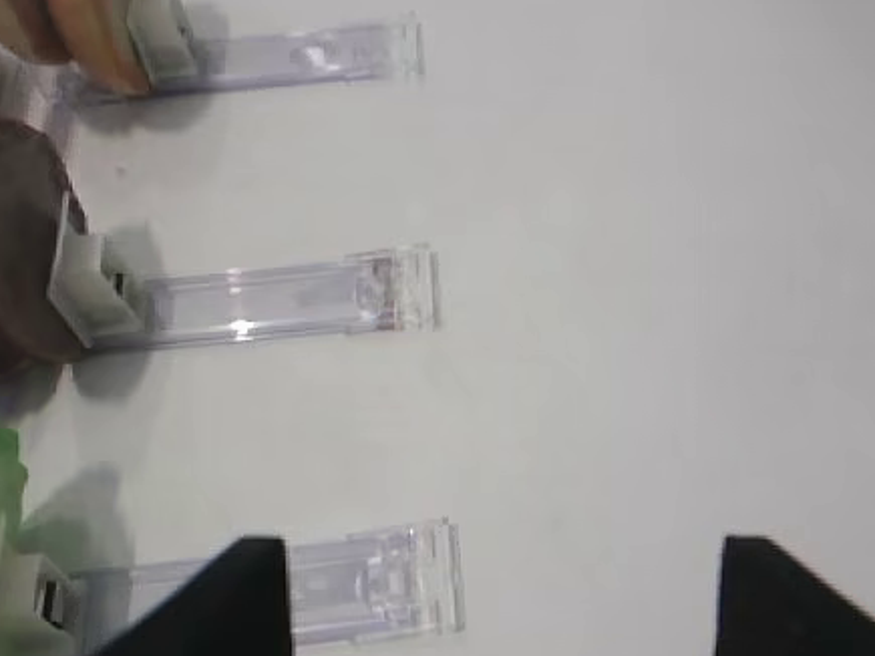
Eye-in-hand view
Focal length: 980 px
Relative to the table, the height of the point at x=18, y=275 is 0.061 m.
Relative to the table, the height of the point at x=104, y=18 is 0.061 m.
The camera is 0.323 m above the table.
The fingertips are 0.205 m off the table.
